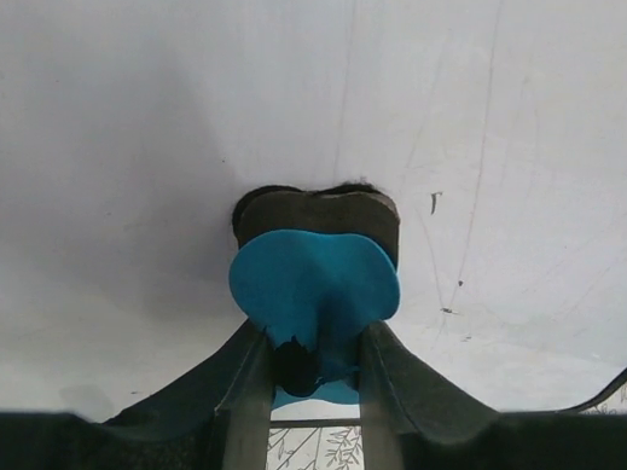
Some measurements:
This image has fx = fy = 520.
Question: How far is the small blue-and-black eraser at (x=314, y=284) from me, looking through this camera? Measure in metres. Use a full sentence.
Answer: Relative to the camera, the small blue-and-black eraser at (x=314, y=284) sits at a depth of 0.112 metres.

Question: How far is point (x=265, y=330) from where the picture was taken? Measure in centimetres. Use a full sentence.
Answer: The camera sees point (x=265, y=330) at a depth of 11.8 centimetres.

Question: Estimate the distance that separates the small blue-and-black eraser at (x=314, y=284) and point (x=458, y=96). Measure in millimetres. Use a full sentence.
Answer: The Euclidean distance from the small blue-and-black eraser at (x=314, y=284) to point (x=458, y=96) measures 49 millimetres.

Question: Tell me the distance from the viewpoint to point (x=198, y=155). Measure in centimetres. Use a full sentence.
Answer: The depth of point (x=198, y=155) is 10.7 centimetres.

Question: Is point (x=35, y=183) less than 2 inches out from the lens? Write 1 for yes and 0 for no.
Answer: 0

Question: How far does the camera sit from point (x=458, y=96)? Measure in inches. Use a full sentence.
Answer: Point (x=458, y=96) lies at roughly 4.1 inches from the camera.

